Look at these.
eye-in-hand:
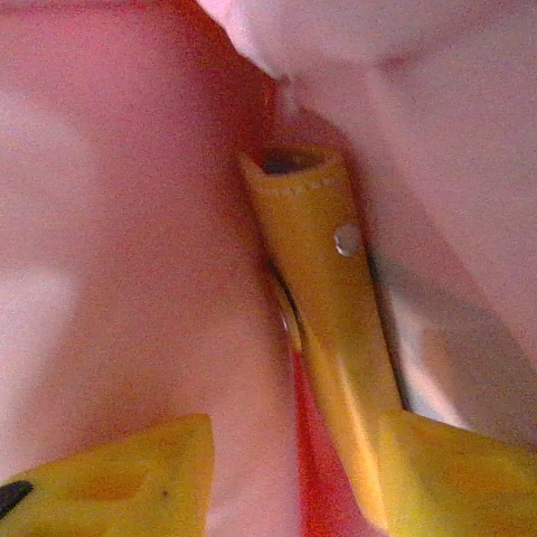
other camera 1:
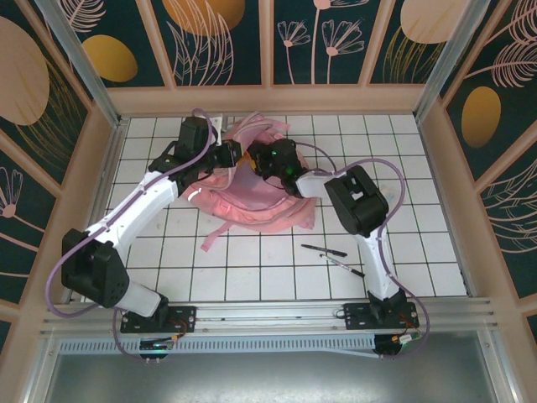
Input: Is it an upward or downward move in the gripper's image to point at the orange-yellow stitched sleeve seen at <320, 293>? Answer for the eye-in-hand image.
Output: Up
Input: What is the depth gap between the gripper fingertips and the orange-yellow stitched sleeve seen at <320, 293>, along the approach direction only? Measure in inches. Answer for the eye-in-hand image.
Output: About 0.3 inches
